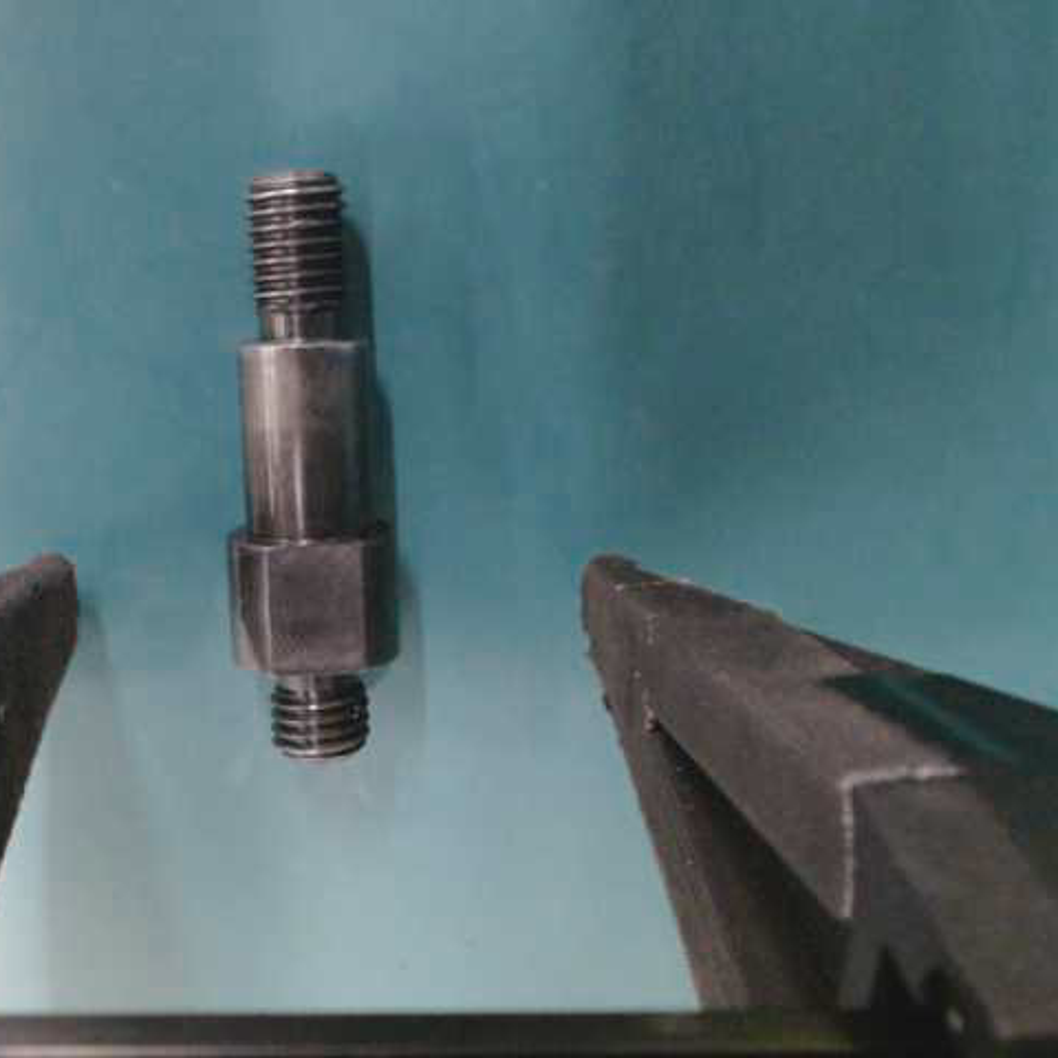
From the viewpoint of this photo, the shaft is 0.156 m away.
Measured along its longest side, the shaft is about 0.064 m.
